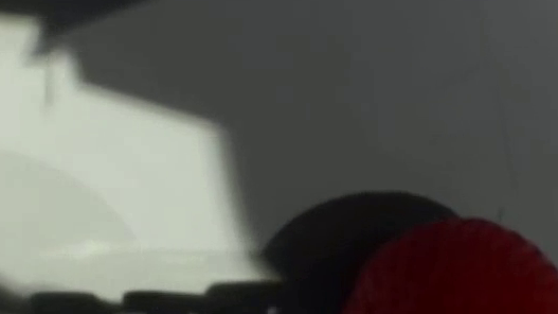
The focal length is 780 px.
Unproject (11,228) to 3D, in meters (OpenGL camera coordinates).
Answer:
(-0.058, -0.015, -0.163)

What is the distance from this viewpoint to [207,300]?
0.17 metres

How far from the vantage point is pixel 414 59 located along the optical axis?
0.15 m

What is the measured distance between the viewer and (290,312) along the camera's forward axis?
173 mm

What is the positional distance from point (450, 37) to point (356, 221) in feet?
0.14

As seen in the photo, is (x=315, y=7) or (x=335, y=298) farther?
(x=335, y=298)

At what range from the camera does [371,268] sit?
14.8cm

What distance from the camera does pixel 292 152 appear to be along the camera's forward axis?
0.16m

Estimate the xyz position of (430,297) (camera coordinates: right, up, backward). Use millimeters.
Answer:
(26, -25, -137)

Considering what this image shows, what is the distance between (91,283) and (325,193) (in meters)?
0.06

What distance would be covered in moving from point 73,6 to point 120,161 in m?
0.03

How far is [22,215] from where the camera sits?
16.2cm

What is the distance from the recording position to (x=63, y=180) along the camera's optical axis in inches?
6.27

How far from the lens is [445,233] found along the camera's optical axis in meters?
0.15

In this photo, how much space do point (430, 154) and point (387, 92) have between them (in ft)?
0.05

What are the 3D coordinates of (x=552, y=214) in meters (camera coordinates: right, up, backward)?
(0.057, -0.012, -0.167)

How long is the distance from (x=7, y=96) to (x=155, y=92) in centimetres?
2.9

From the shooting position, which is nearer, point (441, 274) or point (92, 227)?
point (441, 274)

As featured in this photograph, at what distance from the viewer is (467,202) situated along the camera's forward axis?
16.5 cm

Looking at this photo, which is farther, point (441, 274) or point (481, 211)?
point (481, 211)

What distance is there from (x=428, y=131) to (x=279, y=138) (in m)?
0.03
